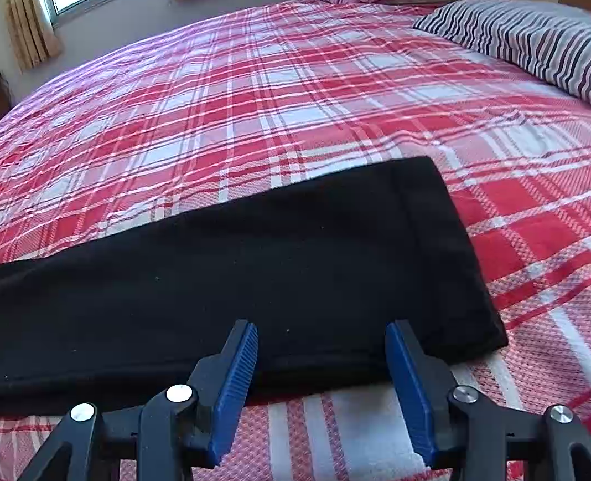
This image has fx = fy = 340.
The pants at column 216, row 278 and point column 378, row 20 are 79.2 centimeters apart.
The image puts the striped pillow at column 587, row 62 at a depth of 28.0 centimeters.
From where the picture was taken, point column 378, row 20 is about 68.7 centimeters away.
